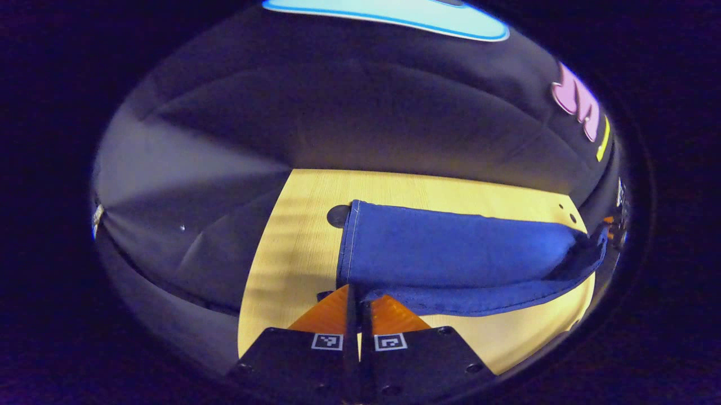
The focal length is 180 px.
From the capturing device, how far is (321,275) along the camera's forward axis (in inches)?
13.25

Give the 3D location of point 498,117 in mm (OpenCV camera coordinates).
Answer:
(257, -185, 221)

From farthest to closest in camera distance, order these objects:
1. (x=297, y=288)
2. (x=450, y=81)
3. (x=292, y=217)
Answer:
(x=292, y=217) → (x=297, y=288) → (x=450, y=81)

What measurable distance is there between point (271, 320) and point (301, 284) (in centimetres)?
11.6

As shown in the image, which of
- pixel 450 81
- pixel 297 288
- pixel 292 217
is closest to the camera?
pixel 450 81

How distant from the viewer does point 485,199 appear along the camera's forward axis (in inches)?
19.66

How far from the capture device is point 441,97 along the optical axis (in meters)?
0.212

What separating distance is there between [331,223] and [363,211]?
0.085m

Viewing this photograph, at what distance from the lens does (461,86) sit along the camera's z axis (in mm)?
179

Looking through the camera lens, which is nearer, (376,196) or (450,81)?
(450,81)

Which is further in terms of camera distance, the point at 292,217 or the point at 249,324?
the point at 292,217

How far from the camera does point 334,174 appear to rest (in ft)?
1.762

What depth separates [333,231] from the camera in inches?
16.15

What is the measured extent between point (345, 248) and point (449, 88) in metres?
0.391

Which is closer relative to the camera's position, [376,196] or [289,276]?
[289,276]

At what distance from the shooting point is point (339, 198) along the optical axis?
1.561 feet

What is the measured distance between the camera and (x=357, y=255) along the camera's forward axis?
36.4 cm

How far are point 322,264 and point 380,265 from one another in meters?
0.121

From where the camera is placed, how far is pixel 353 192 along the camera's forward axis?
491mm

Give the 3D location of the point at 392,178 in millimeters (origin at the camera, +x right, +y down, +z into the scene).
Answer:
(100, -95, 537)

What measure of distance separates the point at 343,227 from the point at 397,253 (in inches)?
5.62

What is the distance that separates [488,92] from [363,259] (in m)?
0.429

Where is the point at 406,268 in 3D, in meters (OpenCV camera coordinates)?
(0.097, 0.148, 0.345)
